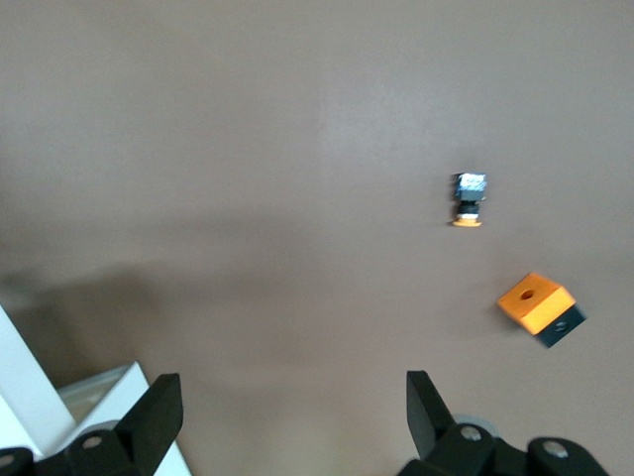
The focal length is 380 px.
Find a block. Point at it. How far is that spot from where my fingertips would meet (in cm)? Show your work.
Where the fingertips would meet: at (294, 379), depth: about 16.4 cm
Block: at (538, 302), depth: about 53.9 cm
Forward = object depth - fingertip depth = 53.9 - 16.4 = 37.5 cm
Right of the fingertips: about 32.1 cm
Down from the fingertips: about 3.0 cm
Distance = sqrt(forward^2 + right^2 + down^2) = sqrt(37.5^2 + 32.1^2 + 3.0^2) = 49.5 cm
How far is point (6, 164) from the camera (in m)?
0.548
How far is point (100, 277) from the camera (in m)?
0.584
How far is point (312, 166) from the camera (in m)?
0.560
